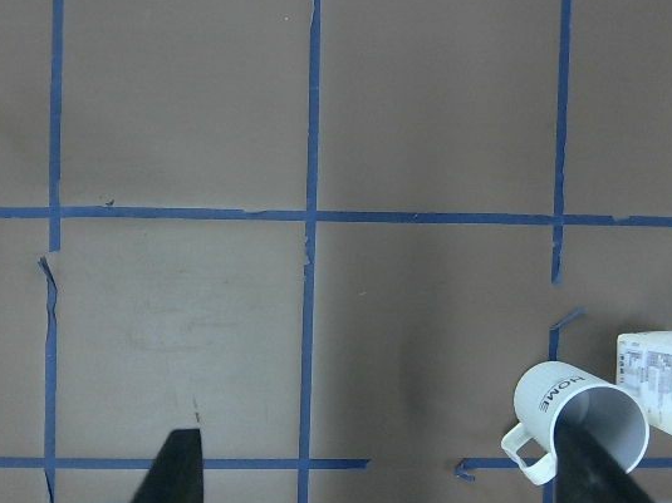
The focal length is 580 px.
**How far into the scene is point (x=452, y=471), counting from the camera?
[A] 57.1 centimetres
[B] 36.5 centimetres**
[A] 57.1 centimetres

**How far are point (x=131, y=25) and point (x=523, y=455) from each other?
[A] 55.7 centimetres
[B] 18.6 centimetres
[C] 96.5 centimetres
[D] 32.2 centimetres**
[A] 55.7 centimetres

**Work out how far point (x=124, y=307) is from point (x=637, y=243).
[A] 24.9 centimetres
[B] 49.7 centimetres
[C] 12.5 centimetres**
[B] 49.7 centimetres

